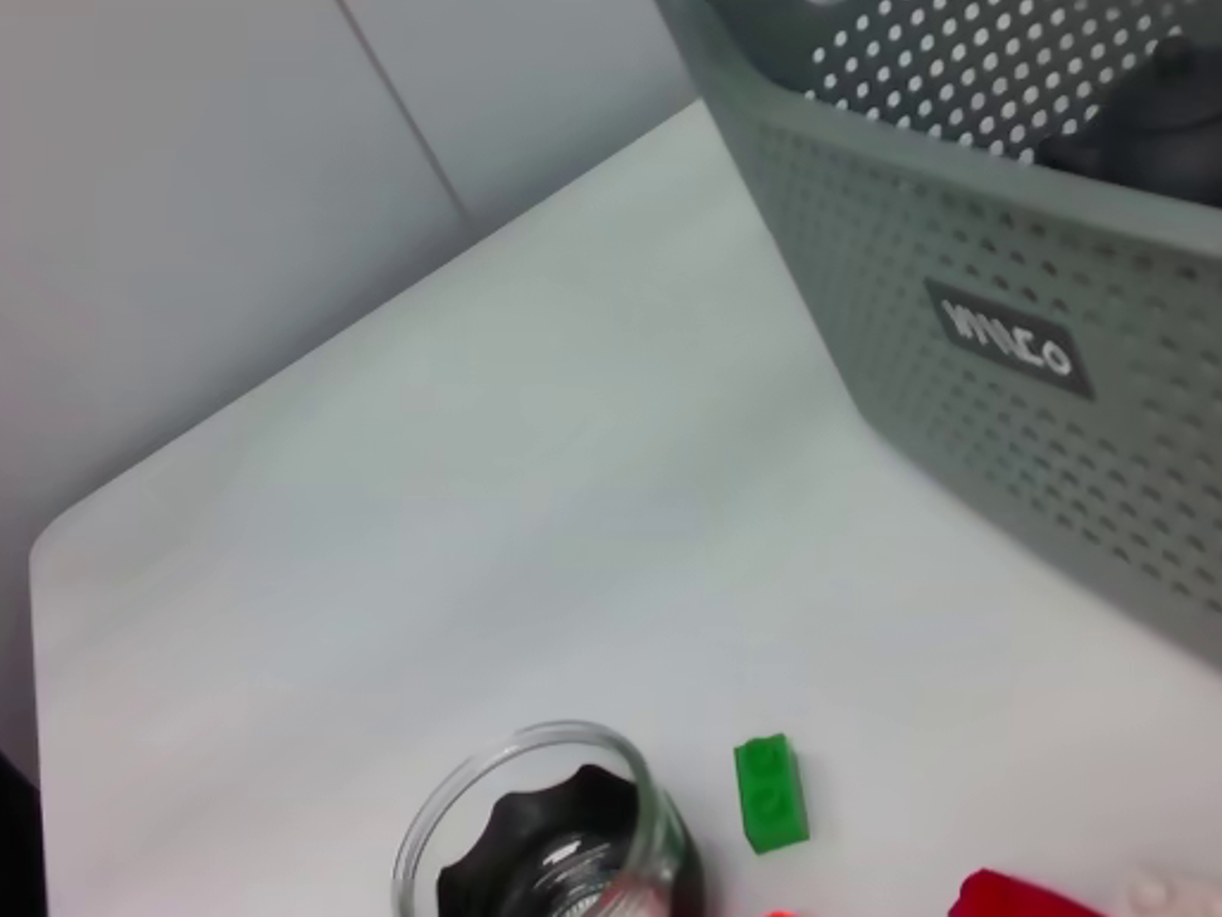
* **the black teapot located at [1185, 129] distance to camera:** 485 millimeters.
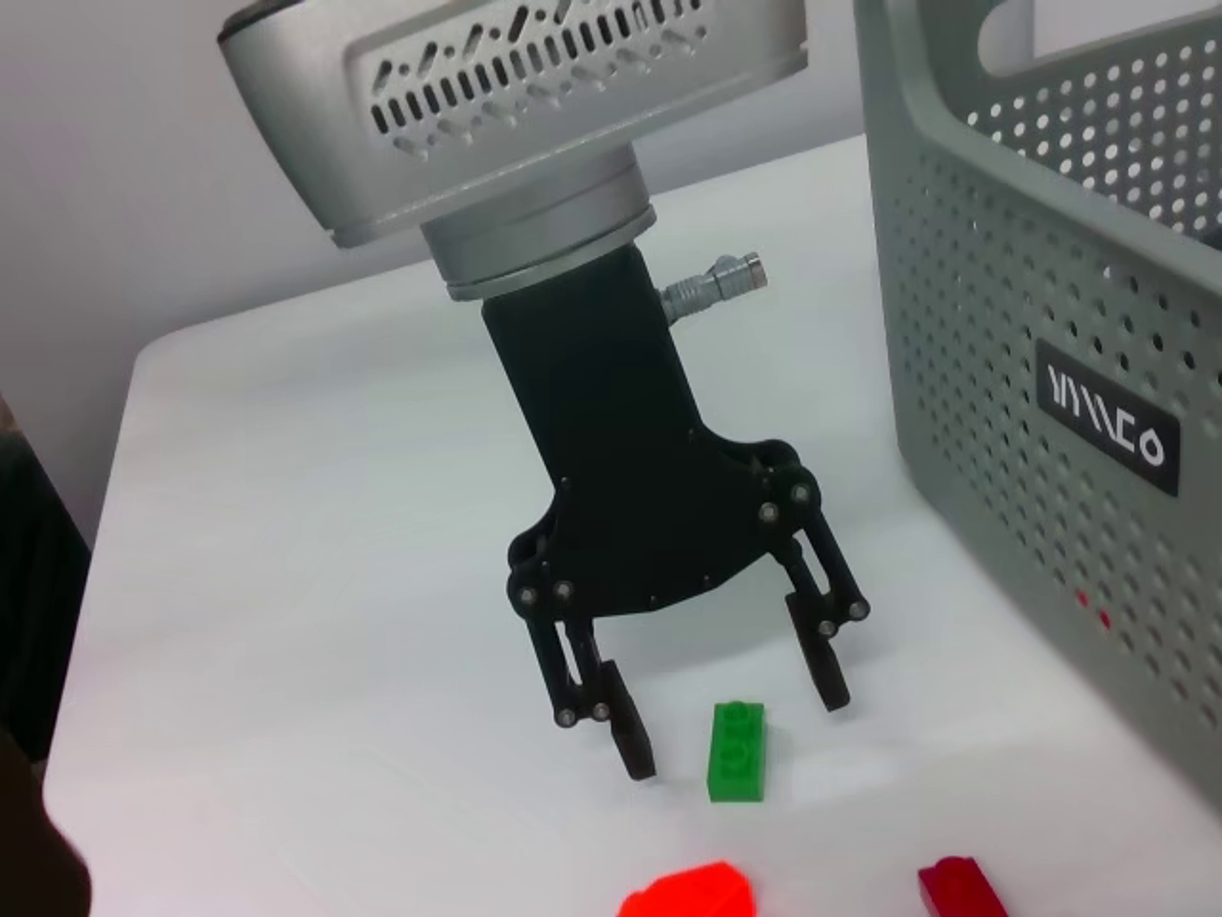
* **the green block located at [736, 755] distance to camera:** 348 millimeters.
